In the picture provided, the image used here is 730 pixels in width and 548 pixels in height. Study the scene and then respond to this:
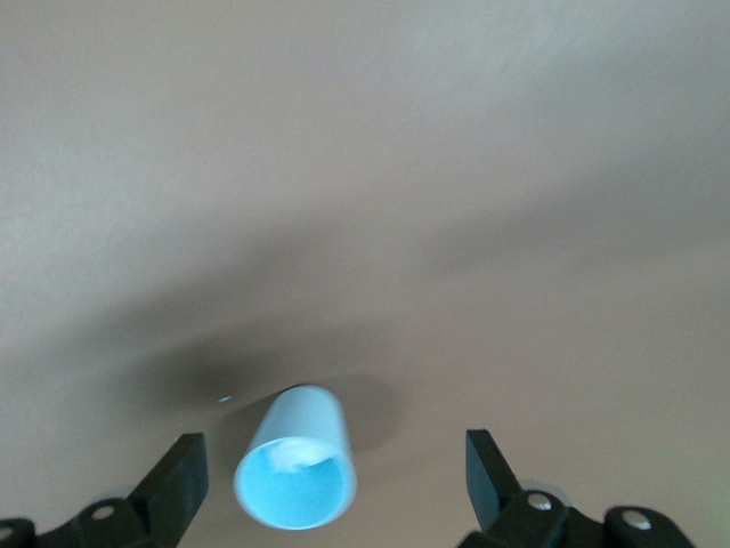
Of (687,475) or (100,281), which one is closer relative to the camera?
(100,281)

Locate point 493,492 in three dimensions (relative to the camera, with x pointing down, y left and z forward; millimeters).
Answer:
(57, -33, 116)

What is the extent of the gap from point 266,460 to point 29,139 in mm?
281

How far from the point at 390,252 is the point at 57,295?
0.258m

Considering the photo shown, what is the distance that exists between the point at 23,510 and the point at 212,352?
242 millimetres

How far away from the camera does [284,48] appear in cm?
29.2

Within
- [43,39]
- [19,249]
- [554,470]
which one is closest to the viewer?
[43,39]

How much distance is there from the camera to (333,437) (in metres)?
0.303

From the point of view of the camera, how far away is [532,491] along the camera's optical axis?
109 mm

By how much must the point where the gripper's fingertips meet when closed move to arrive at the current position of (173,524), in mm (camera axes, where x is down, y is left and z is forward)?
(10, 44, -41)

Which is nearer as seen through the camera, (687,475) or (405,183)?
(405,183)

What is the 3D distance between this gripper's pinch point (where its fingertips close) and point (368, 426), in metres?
0.231

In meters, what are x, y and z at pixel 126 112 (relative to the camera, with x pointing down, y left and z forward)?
(-0.112, 0.166, 0.300)

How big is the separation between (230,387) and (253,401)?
22mm

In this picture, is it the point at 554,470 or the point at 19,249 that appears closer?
the point at 19,249

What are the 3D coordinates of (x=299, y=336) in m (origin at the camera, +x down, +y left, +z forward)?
(0.048, 0.055, 0.355)

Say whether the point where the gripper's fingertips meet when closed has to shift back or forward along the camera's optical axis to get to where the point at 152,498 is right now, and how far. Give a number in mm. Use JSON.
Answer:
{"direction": "back", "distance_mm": 51}

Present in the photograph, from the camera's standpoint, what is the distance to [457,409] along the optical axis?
381 mm

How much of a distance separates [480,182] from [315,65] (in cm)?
14.1

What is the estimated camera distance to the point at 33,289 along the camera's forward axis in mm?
335

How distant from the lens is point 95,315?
0.343 metres

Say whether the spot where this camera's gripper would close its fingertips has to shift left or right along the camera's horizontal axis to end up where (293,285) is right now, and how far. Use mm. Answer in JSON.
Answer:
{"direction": "left", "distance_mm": 46}

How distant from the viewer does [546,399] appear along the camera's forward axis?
1.248 ft

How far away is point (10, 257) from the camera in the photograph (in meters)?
0.327

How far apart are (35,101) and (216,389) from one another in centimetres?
24.5

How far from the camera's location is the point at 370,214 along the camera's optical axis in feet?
1.073

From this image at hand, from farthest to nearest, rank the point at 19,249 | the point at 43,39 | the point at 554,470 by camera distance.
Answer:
the point at 554,470, the point at 19,249, the point at 43,39
